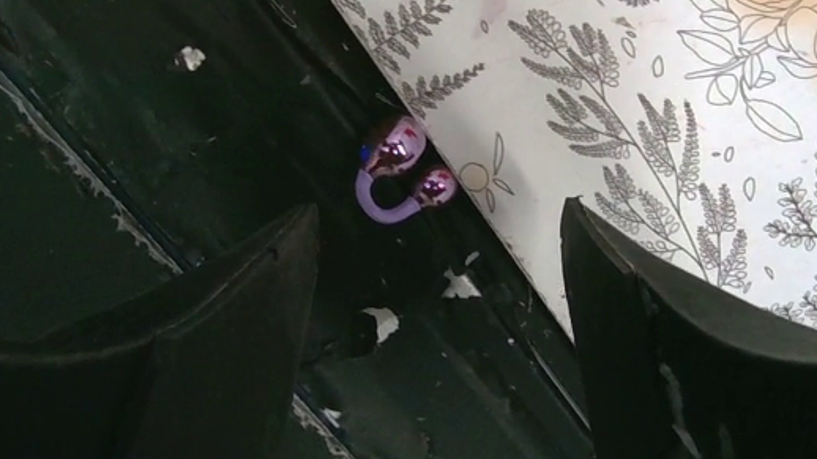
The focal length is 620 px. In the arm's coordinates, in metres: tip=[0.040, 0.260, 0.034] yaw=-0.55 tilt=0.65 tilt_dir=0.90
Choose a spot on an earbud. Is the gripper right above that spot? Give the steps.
Earbud: at (398, 142)
Where the gripper would land: (433, 194)
Offset right in the picture: about -0.009 m
Offset up in the picture: about 0.017 m
Picture right, in the arm's axes = (cos(yaw), sin(yaw)) = (cos(-0.55), sin(-0.55)) = (0.853, -0.523)
Picture up, in the arm's axes = (-sin(yaw), cos(yaw)) = (0.523, 0.853)
Move = offset right * picture right + offset up * picture up = -0.009 * (0.853, -0.523) + 0.017 * (0.523, 0.853) = (0.001, 0.019) m
New position = tip + move = (0.040, 0.260) + (0.001, 0.019) = (0.041, 0.279) m
Length of the move = sqrt(0.001^2 + 0.019^2) = 0.019 m
Lined up (within 0.02 m)? 0.019 < 0.02, so yes
